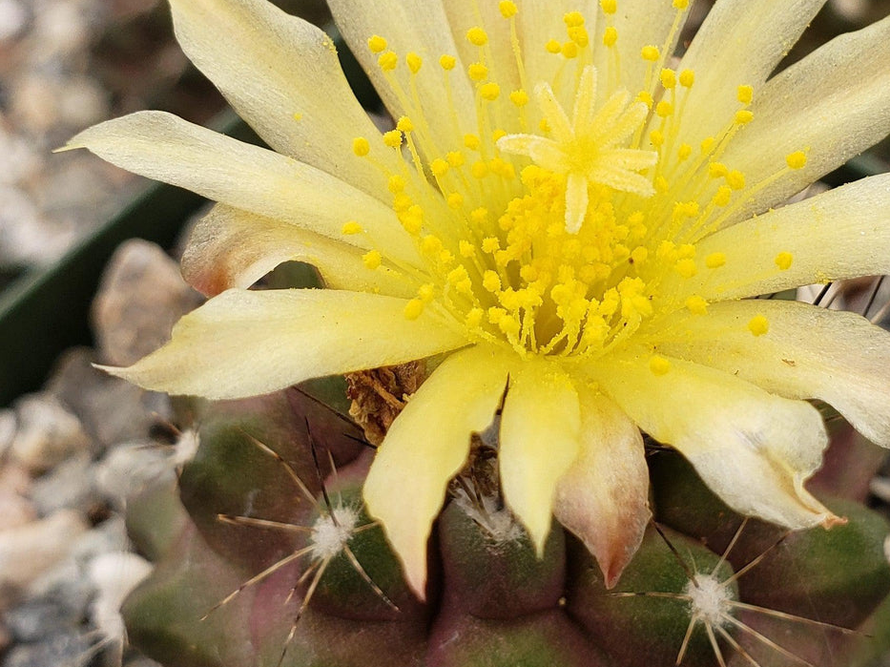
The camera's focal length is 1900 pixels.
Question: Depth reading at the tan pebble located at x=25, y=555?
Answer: 0.122 metres

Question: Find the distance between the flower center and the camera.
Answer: 0.094 metres

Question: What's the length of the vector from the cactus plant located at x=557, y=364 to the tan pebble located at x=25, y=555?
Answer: 0.049 metres

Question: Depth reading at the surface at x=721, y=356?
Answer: 0.090 metres

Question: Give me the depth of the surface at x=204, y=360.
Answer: 0.082 metres

